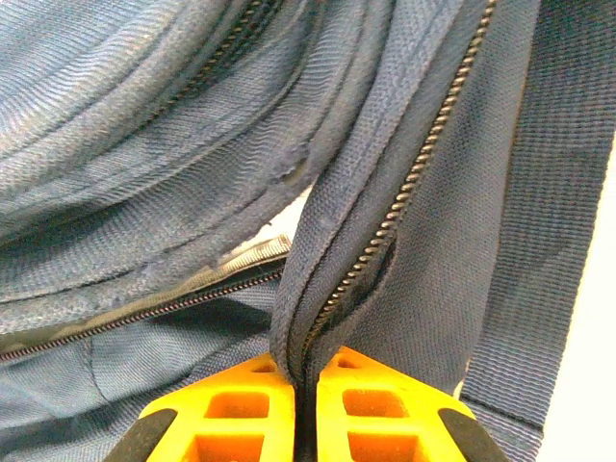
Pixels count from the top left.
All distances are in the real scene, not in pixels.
> Can you estimate how far point (303, 424) is from point (357, 381)?
13 millimetres or so.
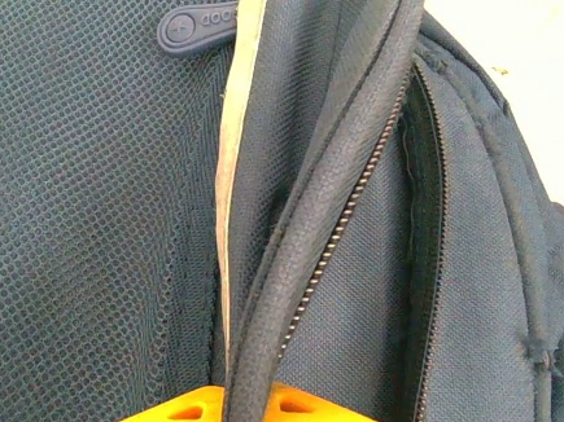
> Can you estimate how far point (151, 89) is from point (209, 215)?
37 millimetres or so.
